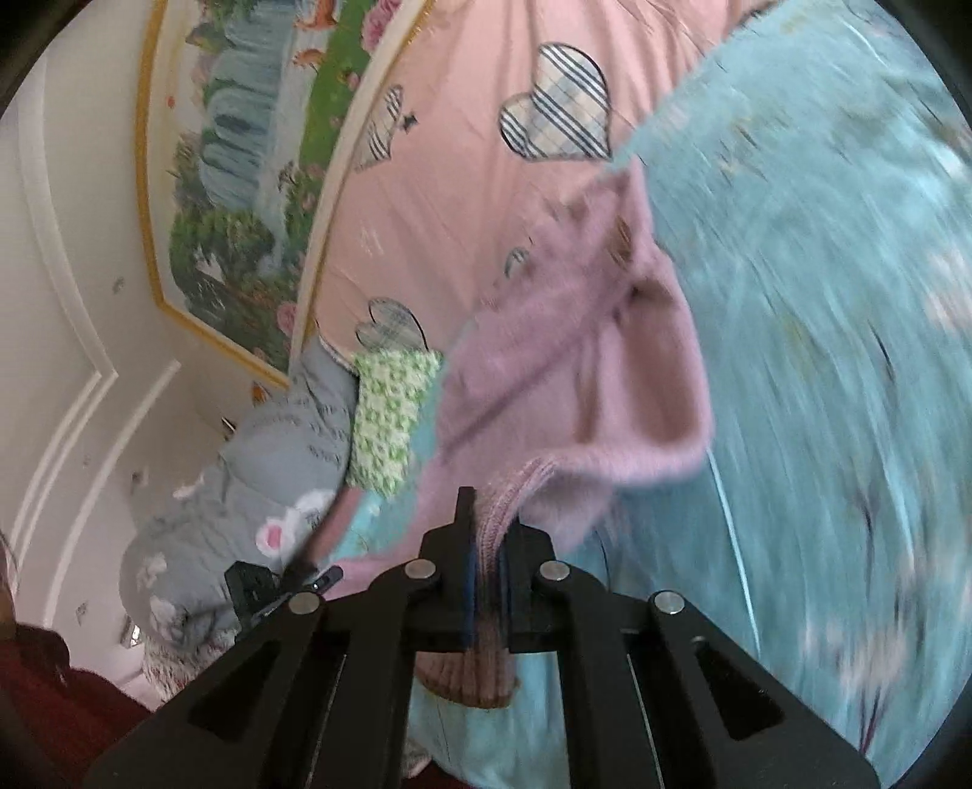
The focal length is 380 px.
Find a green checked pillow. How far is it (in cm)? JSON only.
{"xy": [393, 379], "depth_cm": 86.9}
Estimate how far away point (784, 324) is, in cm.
14.0
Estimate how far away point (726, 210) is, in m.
0.223
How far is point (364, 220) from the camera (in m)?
0.627
